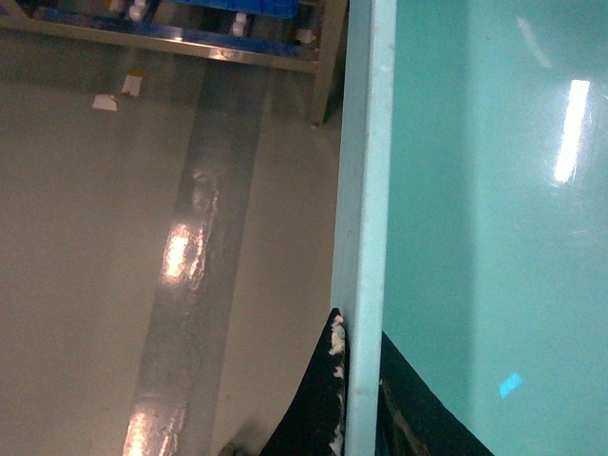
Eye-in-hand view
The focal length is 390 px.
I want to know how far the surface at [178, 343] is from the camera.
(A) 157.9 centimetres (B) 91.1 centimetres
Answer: B
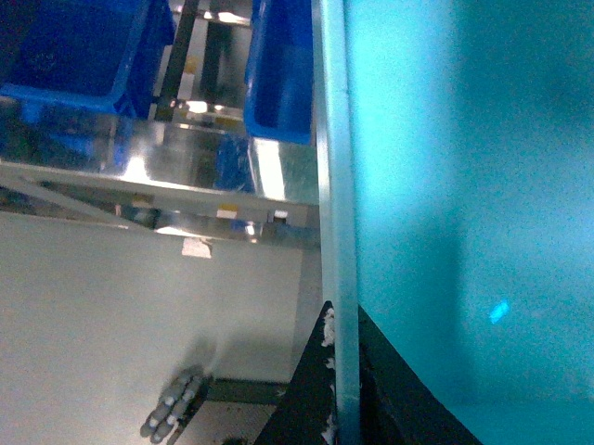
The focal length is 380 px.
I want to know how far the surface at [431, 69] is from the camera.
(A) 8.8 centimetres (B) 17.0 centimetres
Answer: B
